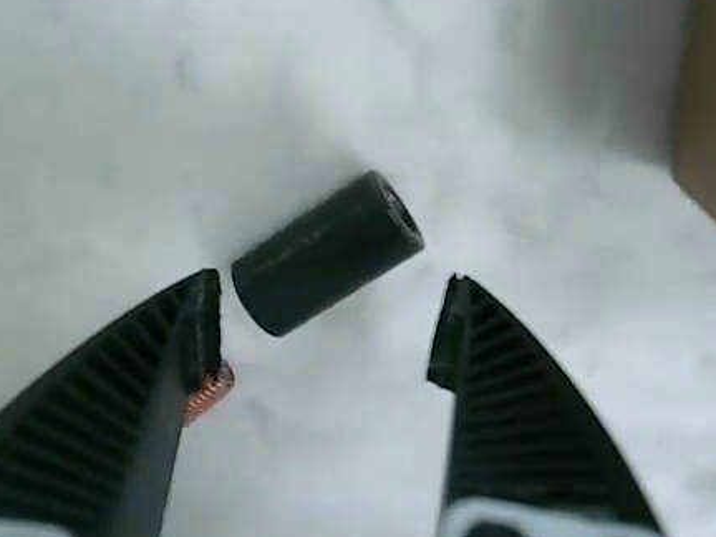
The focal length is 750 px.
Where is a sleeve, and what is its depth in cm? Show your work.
Position in the image: (325, 252)
Edge pixels: (299, 216), (349, 296)
Size in the image = sqrt((349 - 299)^2 + (296 - 216)^2) = 94 px
True size: about 1.8 cm
Distance = focal length * true size / size in the image = 750 * 1.8 / 94 = 14.4 cm
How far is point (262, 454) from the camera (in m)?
0.168
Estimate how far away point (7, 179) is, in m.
0.148
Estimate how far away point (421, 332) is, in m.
0.153
